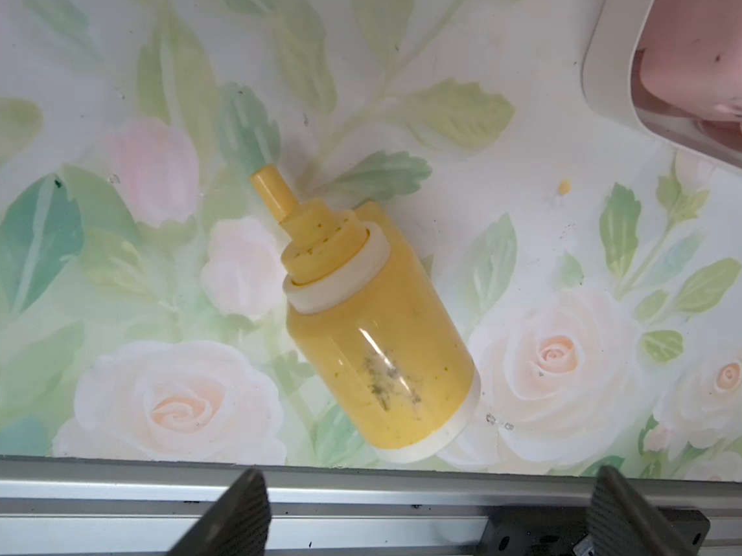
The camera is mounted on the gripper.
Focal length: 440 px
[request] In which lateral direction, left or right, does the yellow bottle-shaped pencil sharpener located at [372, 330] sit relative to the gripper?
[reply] left
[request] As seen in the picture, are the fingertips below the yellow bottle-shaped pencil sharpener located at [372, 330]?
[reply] yes
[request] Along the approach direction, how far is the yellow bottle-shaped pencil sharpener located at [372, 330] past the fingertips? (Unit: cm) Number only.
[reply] 4.1
